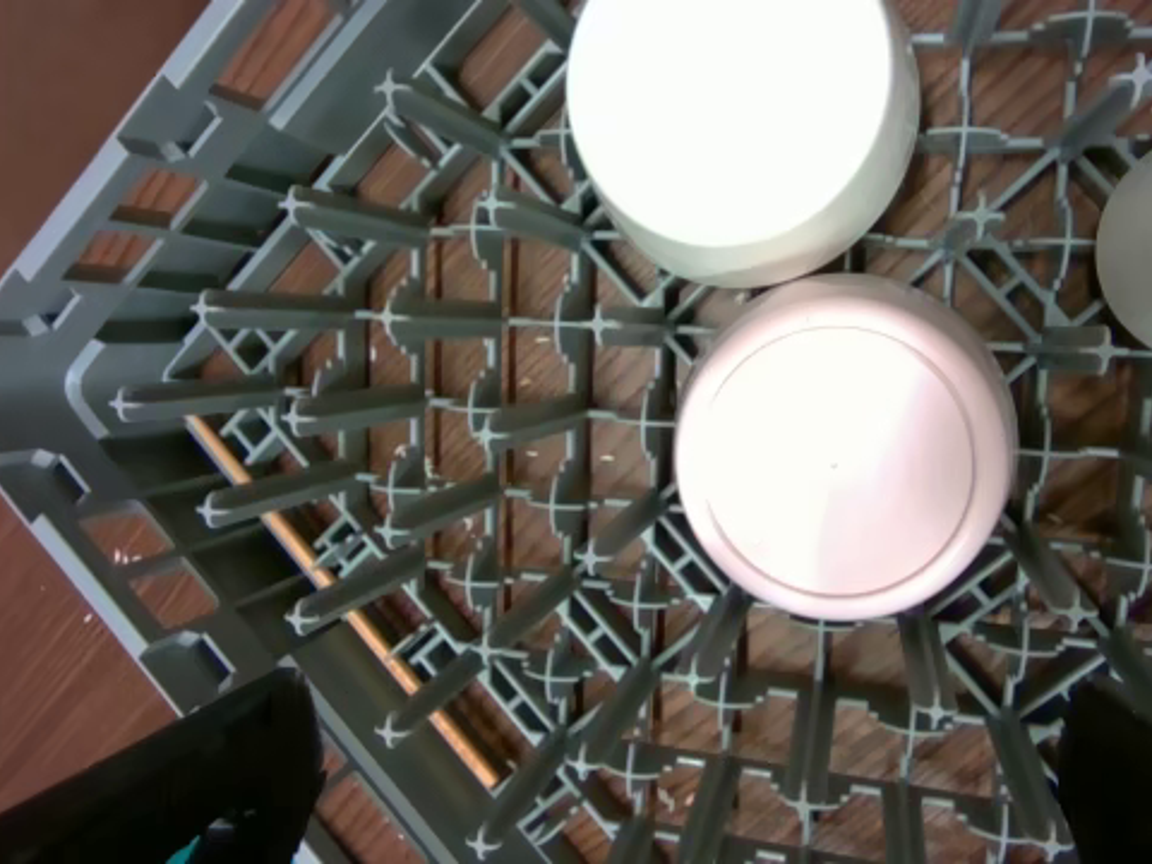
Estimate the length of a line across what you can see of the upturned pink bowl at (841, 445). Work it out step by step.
Physical size ~ 9.9 cm
Opposite edges: (694, 372), (994, 522)
Size in the image = sqrt((994 - 694)**2 + (522 - 372)**2) = 335 px
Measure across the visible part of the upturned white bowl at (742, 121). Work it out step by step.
Physical size ~ 10.7 cm
Opposite edges: (574, 144), (913, 144)
Size in the image = 913 - 574 = 339 px
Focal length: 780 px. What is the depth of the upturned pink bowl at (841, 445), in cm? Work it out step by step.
Distance = focal length * physical size / size in the image = 780 * 9.9 / 335 = 23.1 cm
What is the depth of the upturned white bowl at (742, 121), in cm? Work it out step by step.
Distance = focal length * physical size / size in the image = 780 * 10.7 / 339 = 24.6 cm
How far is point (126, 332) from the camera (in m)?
0.339
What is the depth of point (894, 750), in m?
0.329
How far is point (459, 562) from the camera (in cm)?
35.2
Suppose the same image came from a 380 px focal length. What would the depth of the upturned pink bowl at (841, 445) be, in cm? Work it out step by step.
Distance = focal length * physical size / size in the image = 380 * 9.9 / 335 = 11.2 cm
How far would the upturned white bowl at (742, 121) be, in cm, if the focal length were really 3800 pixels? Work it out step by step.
Distance = focal length * physical size / size in the image = 3800 * 10.7 / 339 = 119.9 cm
